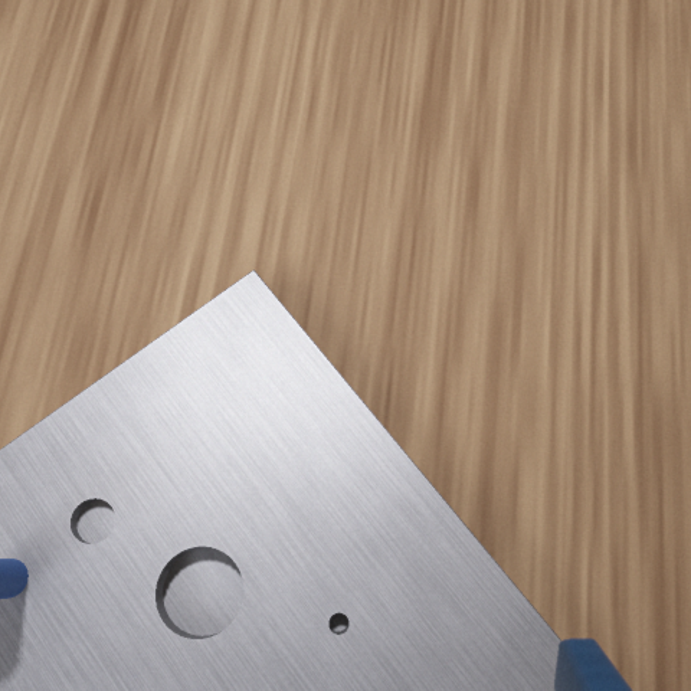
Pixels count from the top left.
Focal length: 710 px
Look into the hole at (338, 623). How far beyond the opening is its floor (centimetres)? 1.0 cm
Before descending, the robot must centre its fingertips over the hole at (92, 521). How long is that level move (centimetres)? 6.1 cm
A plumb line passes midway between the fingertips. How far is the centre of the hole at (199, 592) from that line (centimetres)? 2.5 cm
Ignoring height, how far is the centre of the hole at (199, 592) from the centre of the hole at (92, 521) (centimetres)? 3.6 cm
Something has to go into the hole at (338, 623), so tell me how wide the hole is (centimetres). 0.6 cm
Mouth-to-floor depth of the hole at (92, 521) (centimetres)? 0.6 cm
